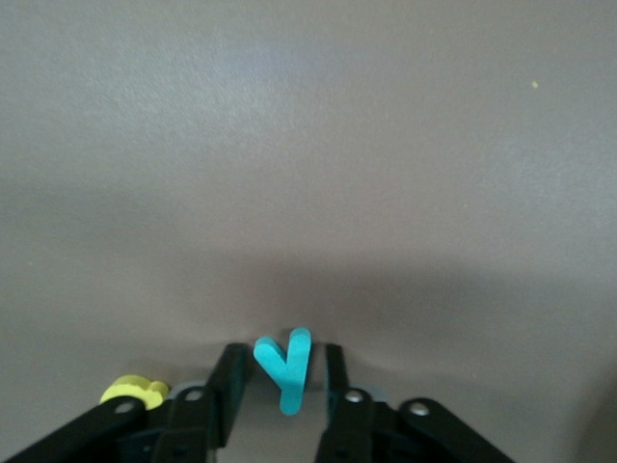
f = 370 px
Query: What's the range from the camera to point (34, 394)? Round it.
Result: around 6 inches
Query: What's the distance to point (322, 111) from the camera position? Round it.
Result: around 6 inches
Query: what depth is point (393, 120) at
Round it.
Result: around 6 inches
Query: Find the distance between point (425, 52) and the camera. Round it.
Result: around 6 inches
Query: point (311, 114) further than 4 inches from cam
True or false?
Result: true
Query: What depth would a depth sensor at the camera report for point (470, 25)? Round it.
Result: around 6 inches
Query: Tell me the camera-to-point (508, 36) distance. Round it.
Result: around 6 inches
